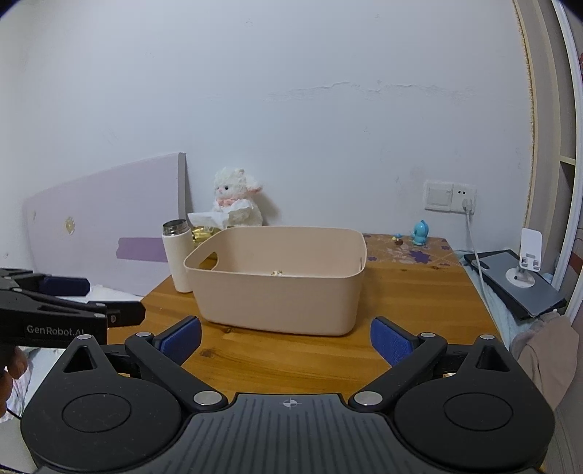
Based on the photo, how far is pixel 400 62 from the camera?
22.82 inches

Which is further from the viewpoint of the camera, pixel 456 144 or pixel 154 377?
pixel 456 144

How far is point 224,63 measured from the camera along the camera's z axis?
2.275ft

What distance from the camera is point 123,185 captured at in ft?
2.97

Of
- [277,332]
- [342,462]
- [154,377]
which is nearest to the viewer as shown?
[342,462]

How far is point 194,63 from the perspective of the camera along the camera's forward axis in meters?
0.71

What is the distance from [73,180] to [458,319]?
155.2cm

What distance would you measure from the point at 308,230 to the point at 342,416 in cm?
50.5

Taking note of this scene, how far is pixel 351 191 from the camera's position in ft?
2.57

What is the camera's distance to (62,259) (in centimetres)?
114.6

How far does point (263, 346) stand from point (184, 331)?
12.67 inches

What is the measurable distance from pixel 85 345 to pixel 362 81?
0.82 m

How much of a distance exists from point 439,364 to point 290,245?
494 mm

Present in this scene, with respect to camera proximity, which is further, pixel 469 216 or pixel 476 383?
pixel 469 216

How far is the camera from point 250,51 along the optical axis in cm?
66.2

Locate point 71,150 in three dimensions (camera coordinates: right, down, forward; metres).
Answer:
(-1.109, -0.542, 0.975)

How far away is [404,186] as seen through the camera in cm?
73.5

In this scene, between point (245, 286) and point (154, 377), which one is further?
point (245, 286)

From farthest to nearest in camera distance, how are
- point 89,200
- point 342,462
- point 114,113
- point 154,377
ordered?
1. point 89,200
2. point 114,113
3. point 154,377
4. point 342,462

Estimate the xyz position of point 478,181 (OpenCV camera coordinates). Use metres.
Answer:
(0.575, -0.230, 0.659)

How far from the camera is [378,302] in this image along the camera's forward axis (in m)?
0.49

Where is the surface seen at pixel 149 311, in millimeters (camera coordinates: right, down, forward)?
(-289, 114, 506)

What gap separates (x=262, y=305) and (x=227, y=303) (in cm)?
5.9
